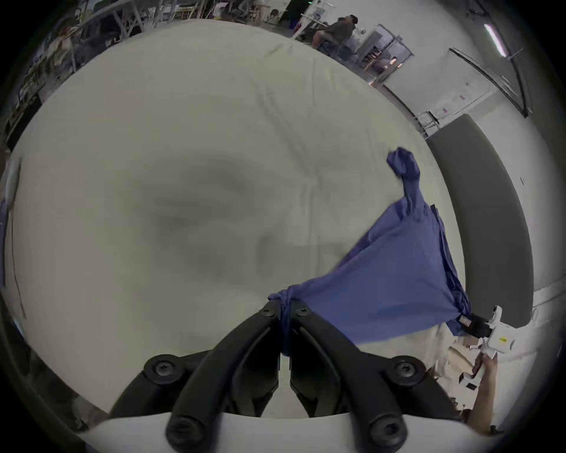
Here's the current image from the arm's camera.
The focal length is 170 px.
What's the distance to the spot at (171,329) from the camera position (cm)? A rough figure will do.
11 centimeters
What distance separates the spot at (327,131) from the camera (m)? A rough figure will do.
0.28 meters
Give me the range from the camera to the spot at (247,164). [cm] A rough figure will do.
19 centimeters
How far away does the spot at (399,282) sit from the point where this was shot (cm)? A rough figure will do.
20 centimeters
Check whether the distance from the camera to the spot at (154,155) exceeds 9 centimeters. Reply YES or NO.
YES
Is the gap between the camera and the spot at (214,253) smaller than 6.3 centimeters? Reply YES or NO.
NO
